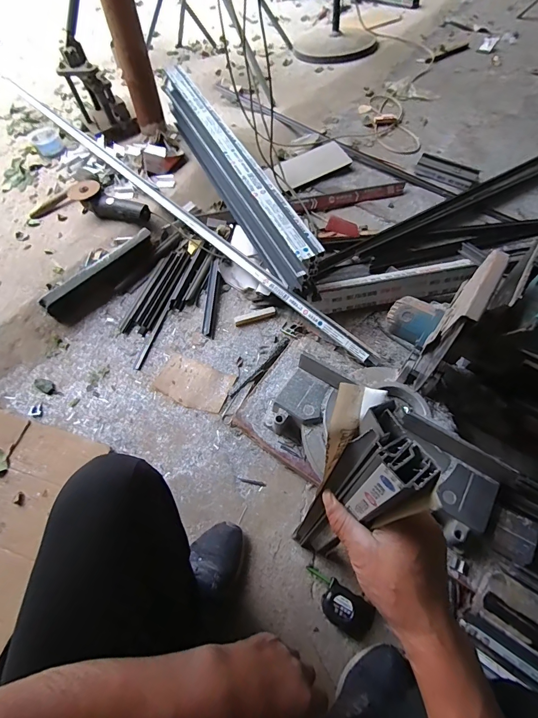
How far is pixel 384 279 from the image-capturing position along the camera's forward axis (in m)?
0.990

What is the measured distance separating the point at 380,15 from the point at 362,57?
53.0 centimetres

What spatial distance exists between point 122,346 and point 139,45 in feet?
3.660

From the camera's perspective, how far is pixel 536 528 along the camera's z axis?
677 millimetres

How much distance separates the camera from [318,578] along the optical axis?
28.46 inches

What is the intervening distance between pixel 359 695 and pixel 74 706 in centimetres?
51.9

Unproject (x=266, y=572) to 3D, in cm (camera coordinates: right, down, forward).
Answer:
(-0.5, 44.8, 73.5)

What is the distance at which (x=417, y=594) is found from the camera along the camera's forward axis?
288mm

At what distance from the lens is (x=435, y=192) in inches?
50.93

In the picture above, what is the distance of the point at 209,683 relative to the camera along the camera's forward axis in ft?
1.073

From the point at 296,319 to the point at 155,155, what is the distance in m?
0.832

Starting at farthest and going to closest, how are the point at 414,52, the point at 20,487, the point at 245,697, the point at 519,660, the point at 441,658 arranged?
the point at 414,52 → the point at 20,487 → the point at 519,660 → the point at 245,697 → the point at 441,658

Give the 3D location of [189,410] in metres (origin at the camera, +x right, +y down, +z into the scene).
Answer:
(-0.208, 0.136, 0.914)

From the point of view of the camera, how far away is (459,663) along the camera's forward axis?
268 millimetres

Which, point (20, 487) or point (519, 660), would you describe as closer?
point (519, 660)

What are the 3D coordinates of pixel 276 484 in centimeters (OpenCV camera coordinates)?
(1.6, 29.1, 80.9)

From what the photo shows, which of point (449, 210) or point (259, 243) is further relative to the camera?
point (449, 210)

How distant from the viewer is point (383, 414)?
24.4 centimetres

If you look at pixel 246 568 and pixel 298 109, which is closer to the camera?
pixel 246 568

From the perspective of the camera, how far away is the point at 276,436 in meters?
0.841

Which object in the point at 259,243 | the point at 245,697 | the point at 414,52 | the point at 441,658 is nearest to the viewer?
the point at 441,658

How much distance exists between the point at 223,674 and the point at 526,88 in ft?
8.099

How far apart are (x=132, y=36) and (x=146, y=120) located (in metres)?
0.256
